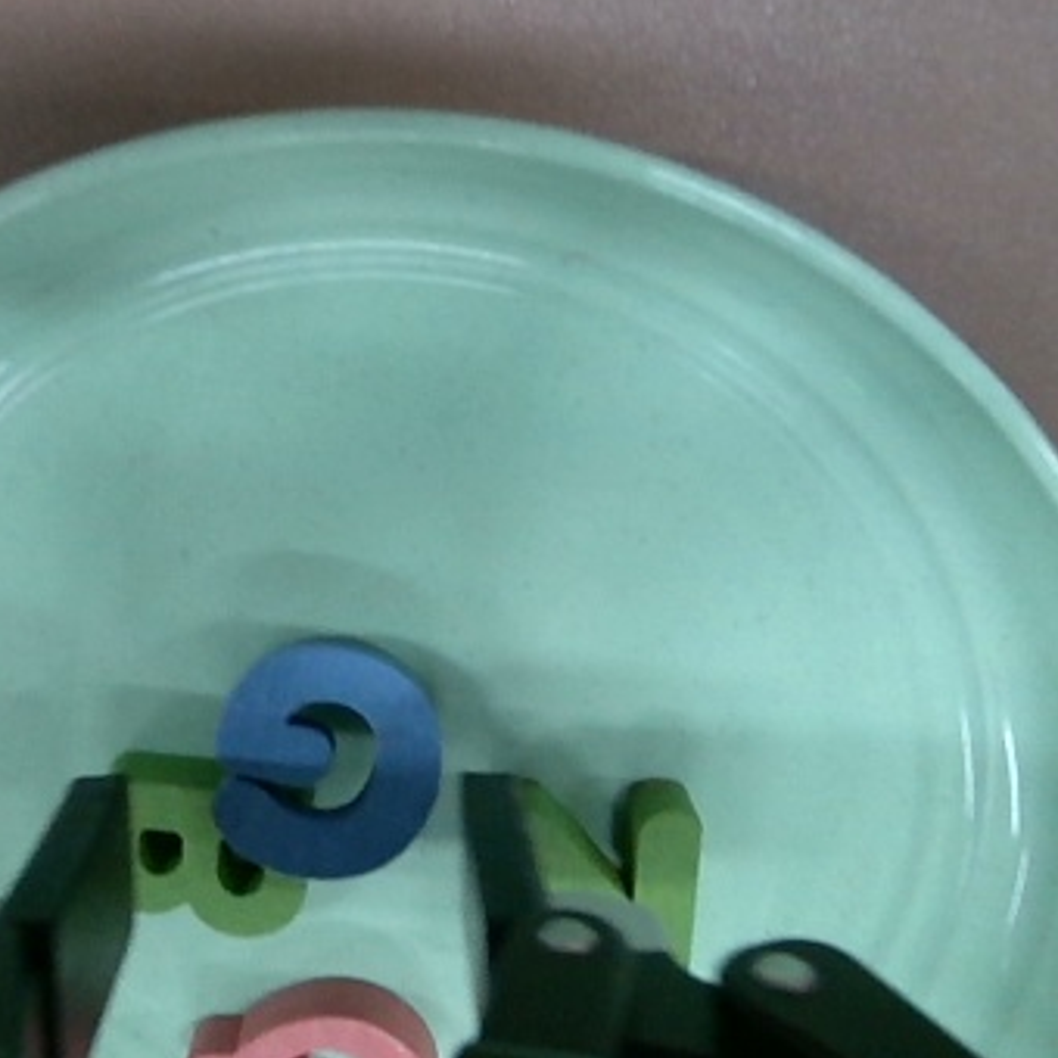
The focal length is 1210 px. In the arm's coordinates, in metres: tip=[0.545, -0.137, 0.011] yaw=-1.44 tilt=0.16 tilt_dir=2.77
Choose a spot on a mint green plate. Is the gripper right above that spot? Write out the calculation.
Mint green plate: at (511, 406)
Where the gripper would land: (291, 835)
Gap right in the image ≈ 0.029 m
Gap up in the image ≈ 0.058 m
Image right, in the arm's axes = (cos(yaw), sin(yaw)) = (cos(-1.44), sin(-1.44)) = (0.130, -0.991)
Image up, in the arm's axes = (-sin(yaw), cos(yaw)) = (0.991, 0.130)
Move = gap right · image right + gap up · image up = 0.029 · (0.130, -0.991) + 0.058 · (0.991, 0.130) = (0.061, -0.021) m
New position = tip + move = (0.545, -0.137) + (0.061, -0.021) = (0.606, -0.158) m
Length of the move = √(0.061² + (-0.021)²) = 0.065 m
Lined up (within 0.02 m)? 0.065 ≥ 0.02, so no
